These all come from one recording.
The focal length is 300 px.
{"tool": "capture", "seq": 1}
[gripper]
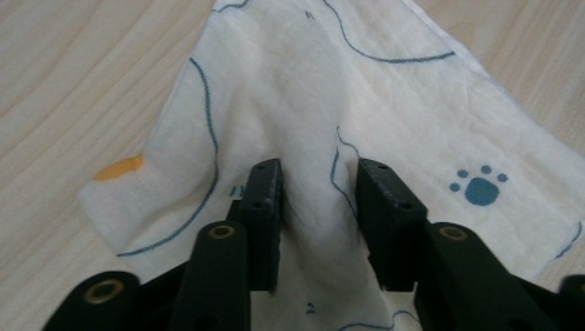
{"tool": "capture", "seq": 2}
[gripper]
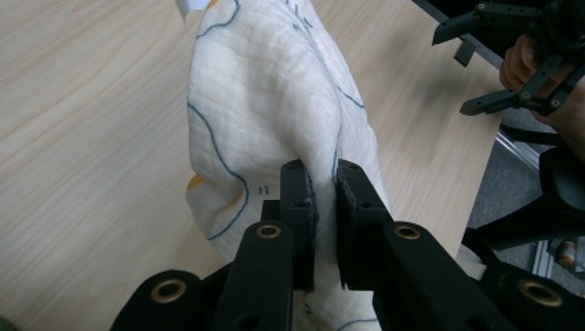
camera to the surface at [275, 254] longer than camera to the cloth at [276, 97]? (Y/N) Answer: N.
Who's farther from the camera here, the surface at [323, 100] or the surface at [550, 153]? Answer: The more distant is the surface at [550, 153].
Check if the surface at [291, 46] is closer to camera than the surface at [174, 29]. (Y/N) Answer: Y.
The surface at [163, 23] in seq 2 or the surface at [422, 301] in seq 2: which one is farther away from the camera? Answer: The surface at [163, 23] in seq 2 is deeper.
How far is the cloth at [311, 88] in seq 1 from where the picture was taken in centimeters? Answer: The camera is 9.8 cm from the cloth at [311, 88] in seq 1.
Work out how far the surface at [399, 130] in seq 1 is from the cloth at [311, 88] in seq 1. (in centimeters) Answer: Approximately 3.3 cm.
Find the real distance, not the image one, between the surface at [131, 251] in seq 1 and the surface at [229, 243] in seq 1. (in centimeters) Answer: Close to 4.7 cm.
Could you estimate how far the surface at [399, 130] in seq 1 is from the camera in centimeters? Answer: About 10.0 cm.
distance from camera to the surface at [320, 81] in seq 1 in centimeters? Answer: It's about 9.9 cm away.
